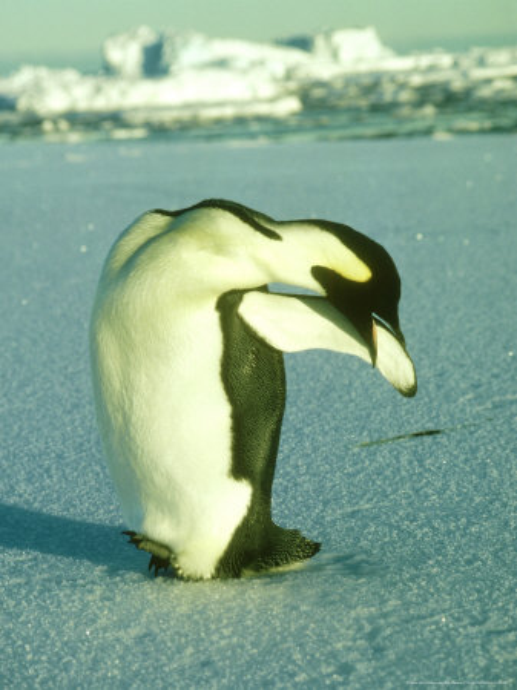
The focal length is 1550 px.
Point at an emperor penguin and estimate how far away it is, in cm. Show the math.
Location: (223, 371)
Endpoints: (155, 571), (275, 221)
Size in the image = √((275 - 155)² + (571 - 221)²) = 370 px
True size ≈ 80.0 cm
Distance from the camera = focal length · true size / size in the image = 1550 · 80.0 / 370 = 335.1 cm
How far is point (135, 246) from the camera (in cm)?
342.9
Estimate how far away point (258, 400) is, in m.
3.427
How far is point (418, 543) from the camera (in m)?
3.499
